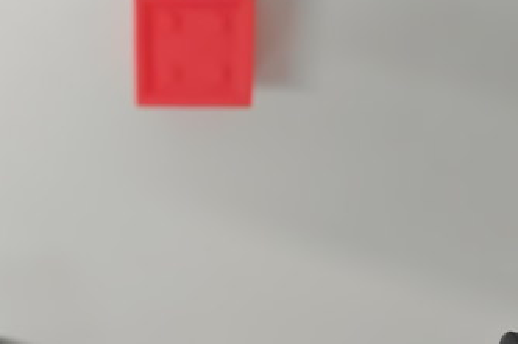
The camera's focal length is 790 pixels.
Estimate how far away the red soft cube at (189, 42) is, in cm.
35.8
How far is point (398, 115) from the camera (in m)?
0.417
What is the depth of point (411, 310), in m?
0.448
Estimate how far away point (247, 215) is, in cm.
43.3
